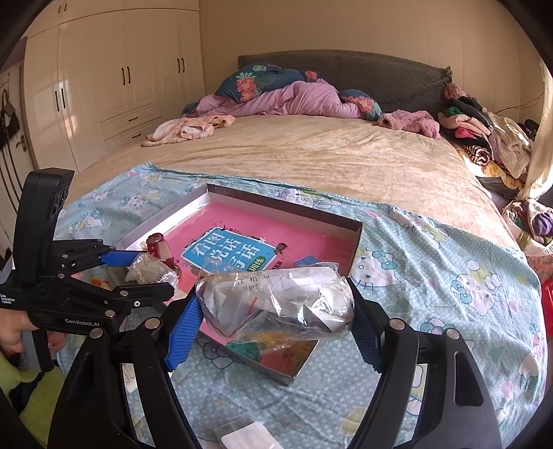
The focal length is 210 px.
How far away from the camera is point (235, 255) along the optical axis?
0.286 meters

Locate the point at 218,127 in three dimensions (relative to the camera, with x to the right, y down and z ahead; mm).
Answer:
(-329, -582, 1115)

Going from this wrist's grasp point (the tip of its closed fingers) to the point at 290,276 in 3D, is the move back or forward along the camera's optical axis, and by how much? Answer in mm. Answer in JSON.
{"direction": "back", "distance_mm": 32}

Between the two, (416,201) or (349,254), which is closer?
(349,254)

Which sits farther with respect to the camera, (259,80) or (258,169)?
(259,80)

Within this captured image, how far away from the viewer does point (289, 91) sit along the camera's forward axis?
4.104 feet

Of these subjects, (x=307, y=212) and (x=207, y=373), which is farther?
(x=307, y=212)

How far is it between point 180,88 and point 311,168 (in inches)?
102.41

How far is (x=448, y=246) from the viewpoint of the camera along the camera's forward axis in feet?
0.907

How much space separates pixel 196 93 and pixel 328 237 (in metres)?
2.989

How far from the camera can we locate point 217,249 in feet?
0.972

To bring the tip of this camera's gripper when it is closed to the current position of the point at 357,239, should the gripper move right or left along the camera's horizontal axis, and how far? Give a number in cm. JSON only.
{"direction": "right", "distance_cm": 10.7}

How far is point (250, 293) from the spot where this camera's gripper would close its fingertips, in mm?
42

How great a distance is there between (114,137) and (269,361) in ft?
8.064

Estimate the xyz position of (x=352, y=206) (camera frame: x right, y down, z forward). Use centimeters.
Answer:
(14.7, -3.9, 38.5)

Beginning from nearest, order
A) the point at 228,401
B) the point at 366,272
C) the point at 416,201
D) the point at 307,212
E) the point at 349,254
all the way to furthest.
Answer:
the point at 228,401 → the point at 366,272 → the point at 349,254 → the point at 307,212 → the point at 416,201

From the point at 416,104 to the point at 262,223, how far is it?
1831 millimetres

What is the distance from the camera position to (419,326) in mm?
172

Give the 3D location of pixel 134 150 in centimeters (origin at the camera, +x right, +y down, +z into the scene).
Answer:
(-78.2, -42.5, 93.6)

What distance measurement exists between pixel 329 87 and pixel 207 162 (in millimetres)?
1159

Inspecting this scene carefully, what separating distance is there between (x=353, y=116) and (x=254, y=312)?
4.814 feet

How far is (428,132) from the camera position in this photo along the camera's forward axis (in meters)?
0.940

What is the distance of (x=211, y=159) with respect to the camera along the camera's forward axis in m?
0.634

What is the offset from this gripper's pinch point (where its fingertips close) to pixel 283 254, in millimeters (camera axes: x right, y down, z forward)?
(11, 1, 161)

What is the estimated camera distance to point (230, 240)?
0.315m

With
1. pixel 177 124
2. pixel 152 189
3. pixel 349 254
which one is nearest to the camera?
pixel 349 254

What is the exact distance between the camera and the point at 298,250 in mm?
296
